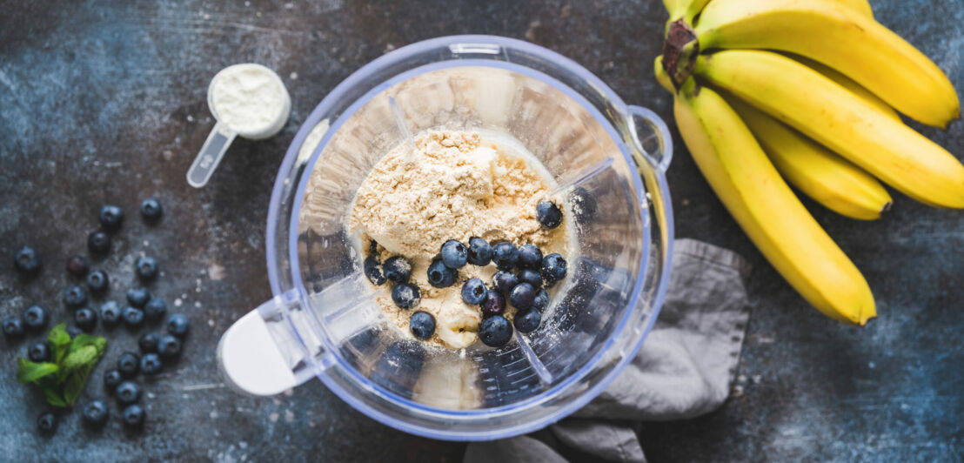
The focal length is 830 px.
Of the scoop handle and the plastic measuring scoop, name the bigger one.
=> The plastic measuring scoop.
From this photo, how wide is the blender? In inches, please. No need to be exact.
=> 8 inches.
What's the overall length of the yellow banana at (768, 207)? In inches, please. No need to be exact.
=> 6 inches.
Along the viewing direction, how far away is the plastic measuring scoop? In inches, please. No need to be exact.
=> 19 inches.
